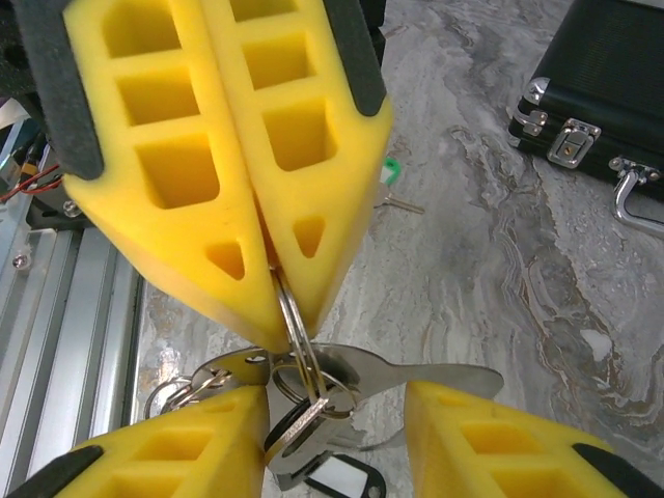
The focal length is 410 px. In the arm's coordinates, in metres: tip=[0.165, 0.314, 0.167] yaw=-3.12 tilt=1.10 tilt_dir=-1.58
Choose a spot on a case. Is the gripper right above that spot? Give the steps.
Case: pixel (588, 113)
Going straight down, the gripper lands at: (336, 417)
Gap right in the image ~ 0.202 m
Gap up in the image ~ 0.240 m
Image right, in the arm's axes = (cos(yaw), sin(yaw)) = (cos(-3.12), sin(-3.12)) = (-1.000, -0.022)
Image up, in the arm's axes = (-sin(yaw), cos(yaw)) = (0.022, -1.000)
Move = gap right * image right + gap up * image up = 0.202 * (-1.000, -0.022) + 0.240 * (0.022, -1.000) = (-0.197, -0.244) m
New position = tip + move = (0.165, 0.314) + (-0.197, -0.244) = (-0.032, 0.070) m
Length of the move = sqrt((-0.197)**2 + (-0.244)**2) = 0.314 m
Lined up (within 0.02 m)? 0.314 >= 0.02, so no
